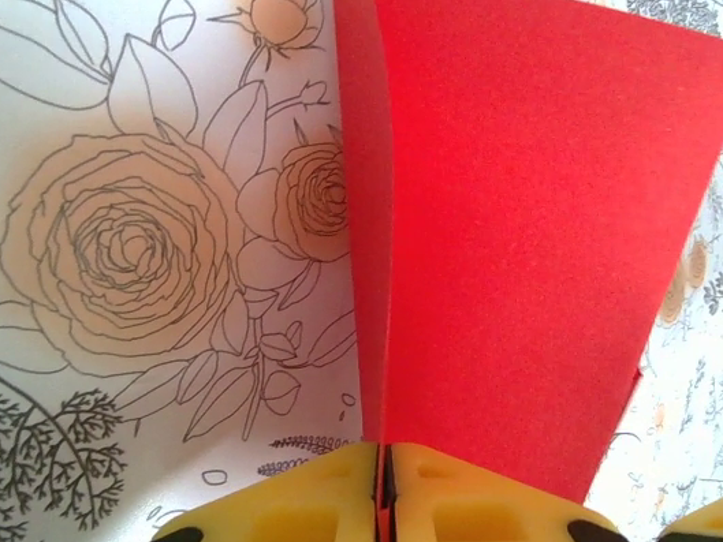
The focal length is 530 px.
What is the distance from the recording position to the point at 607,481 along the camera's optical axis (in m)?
0.23

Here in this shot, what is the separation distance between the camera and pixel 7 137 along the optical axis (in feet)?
0.26

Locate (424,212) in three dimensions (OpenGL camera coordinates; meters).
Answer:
(0.013, 0.012, -0.108)

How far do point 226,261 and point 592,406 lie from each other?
0.09m

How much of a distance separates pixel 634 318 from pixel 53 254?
11.8cm

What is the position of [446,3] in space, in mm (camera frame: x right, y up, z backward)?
(17, 53, -105)

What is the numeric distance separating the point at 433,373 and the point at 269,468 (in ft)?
0.13

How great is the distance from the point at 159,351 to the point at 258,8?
0.07m

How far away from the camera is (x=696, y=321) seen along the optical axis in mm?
295

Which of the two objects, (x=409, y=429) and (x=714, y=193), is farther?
(x=714, y=193)

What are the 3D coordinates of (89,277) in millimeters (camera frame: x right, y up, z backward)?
(-44, -1, -87)

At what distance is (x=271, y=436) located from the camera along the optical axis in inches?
4.40

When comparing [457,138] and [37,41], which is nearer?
[37,41]

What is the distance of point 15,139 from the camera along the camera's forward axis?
7.9cm

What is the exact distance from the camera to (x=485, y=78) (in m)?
0.11

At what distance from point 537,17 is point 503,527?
0.314 ft

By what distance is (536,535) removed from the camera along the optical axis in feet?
0.20

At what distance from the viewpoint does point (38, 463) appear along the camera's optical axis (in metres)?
0.08

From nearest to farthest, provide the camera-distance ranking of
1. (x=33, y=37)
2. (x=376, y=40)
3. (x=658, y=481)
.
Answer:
(x=33, y=37)
(x=376, y=40)
(x=658, y=481)

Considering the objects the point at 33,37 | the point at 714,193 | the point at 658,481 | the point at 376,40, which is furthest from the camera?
the point at 714,193

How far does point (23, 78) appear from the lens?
8.0 centimetres

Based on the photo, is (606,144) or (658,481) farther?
(658,481)
